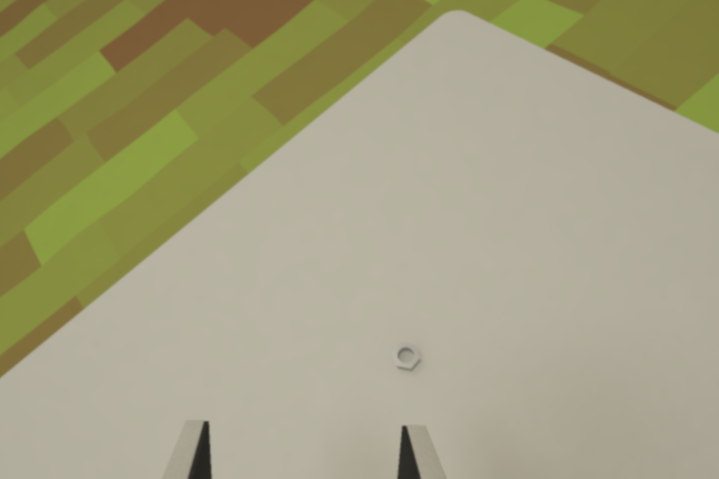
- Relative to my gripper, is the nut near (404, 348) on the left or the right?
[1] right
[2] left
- 1
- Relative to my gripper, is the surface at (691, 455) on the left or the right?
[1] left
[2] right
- 2
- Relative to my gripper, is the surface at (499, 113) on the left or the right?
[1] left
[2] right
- 2
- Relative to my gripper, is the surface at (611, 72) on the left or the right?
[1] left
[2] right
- 2
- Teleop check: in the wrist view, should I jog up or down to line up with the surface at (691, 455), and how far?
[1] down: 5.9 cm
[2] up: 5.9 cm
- 1
